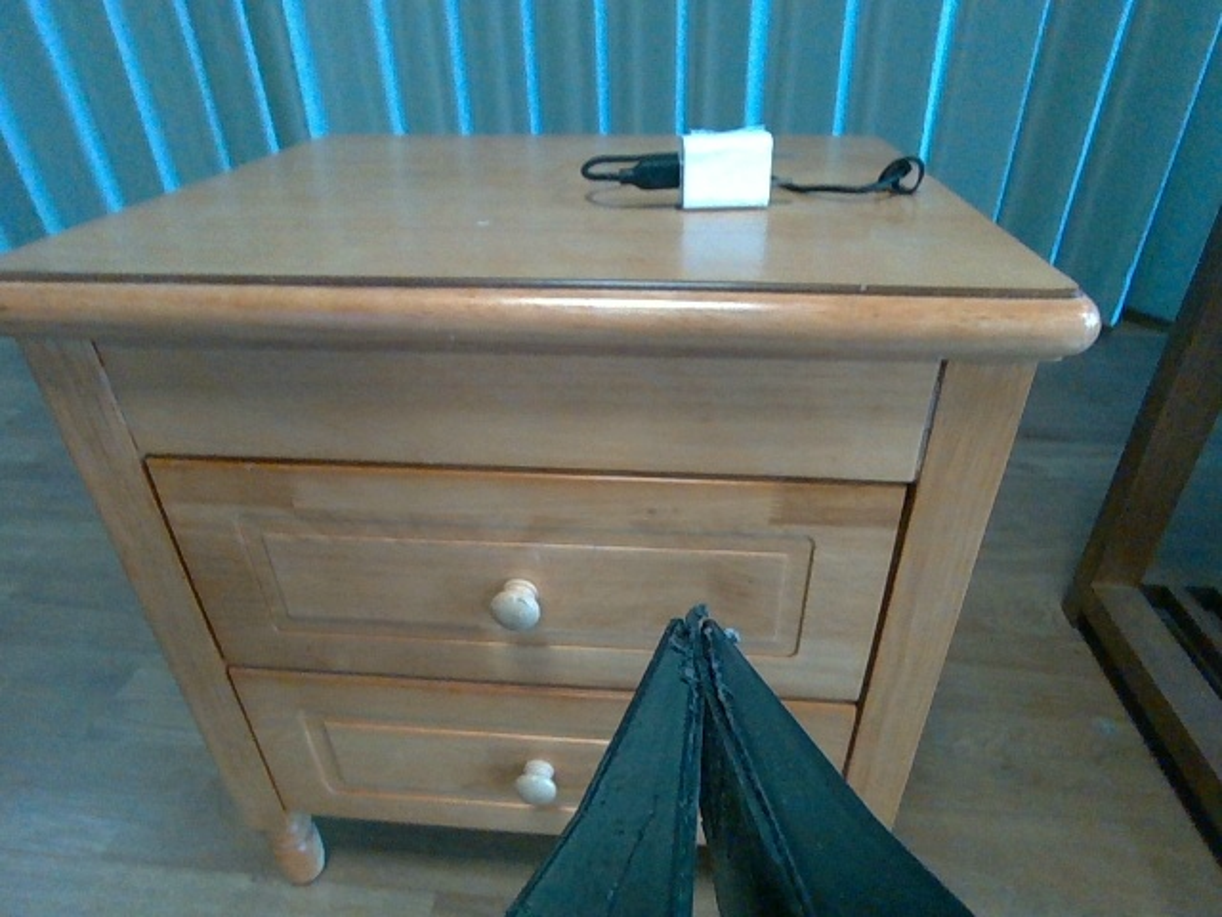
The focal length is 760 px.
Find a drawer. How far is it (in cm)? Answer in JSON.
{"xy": [325, 568], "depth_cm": 40.6}
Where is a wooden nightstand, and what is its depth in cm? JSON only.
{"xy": [426, 419], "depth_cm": 34.5}
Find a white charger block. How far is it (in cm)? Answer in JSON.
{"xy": [728, 163], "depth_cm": 39.5}
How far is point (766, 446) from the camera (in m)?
0.34
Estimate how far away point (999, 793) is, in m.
0.67
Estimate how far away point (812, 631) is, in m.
0.40
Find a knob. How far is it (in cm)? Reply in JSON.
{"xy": [516, 610], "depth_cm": 38.4}
